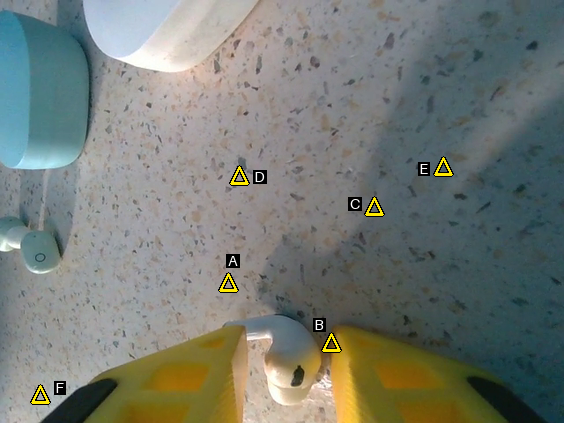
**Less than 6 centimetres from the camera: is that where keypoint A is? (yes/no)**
No.

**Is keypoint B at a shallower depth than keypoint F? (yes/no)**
Yes.

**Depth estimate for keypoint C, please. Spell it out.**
Eight centimetres.

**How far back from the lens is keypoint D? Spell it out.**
Eleven centimetres.

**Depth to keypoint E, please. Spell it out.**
Seven centimetres.

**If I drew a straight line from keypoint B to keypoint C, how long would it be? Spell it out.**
Four centimetres.

